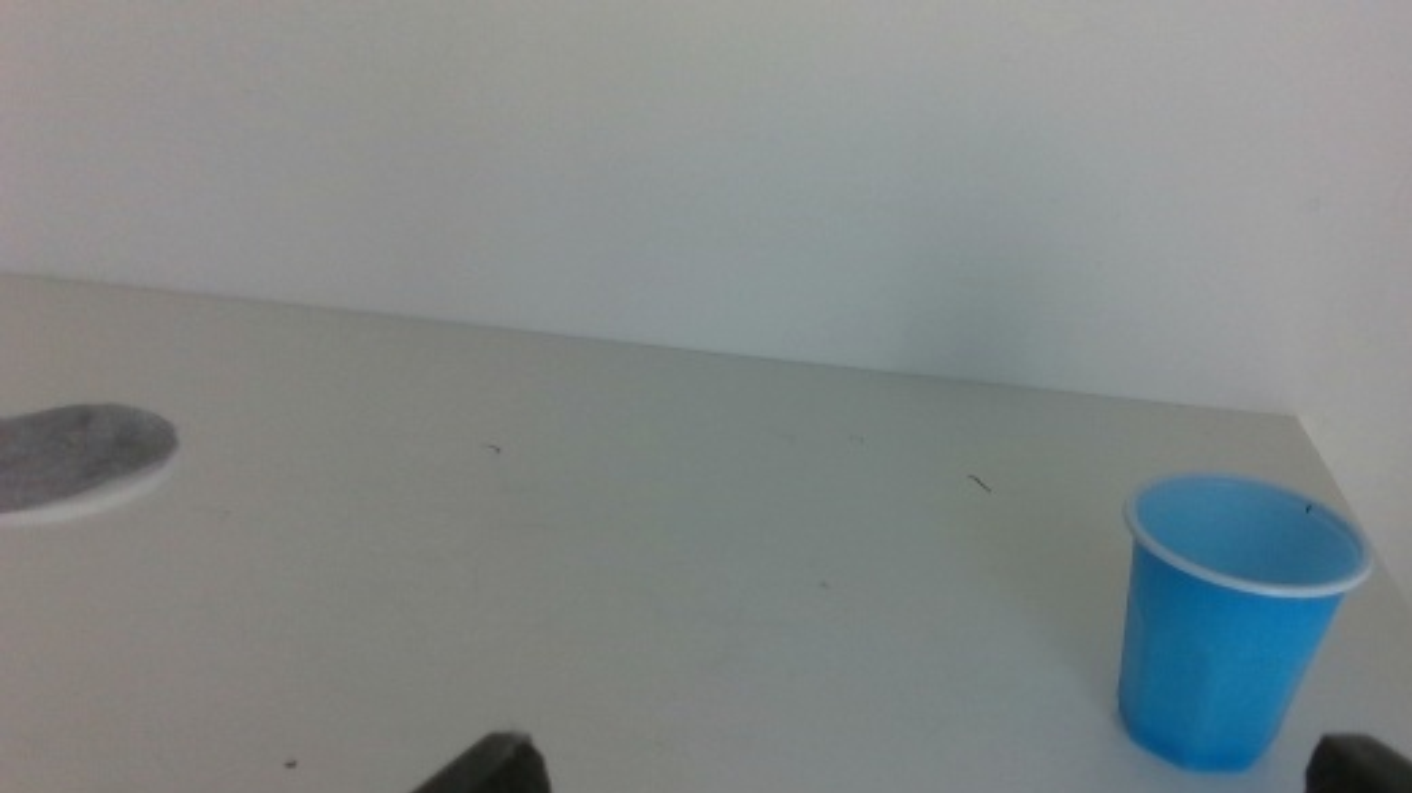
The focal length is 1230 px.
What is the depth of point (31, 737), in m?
0.34
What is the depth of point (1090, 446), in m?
0.59
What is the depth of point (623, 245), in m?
0.64
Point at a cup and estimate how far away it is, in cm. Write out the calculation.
Location: (1215, 693)
Endpoints: (1240, 768), (1249, 478)
Size in the image = √((1249 − 1240)² + (768 − 478)²) = 290 px
Physical size ≈ 9.2 cm
Depth = focal length × physical size ÷ size in the image = 1230 × 9.2 ÷ 290 = 39.0 cm
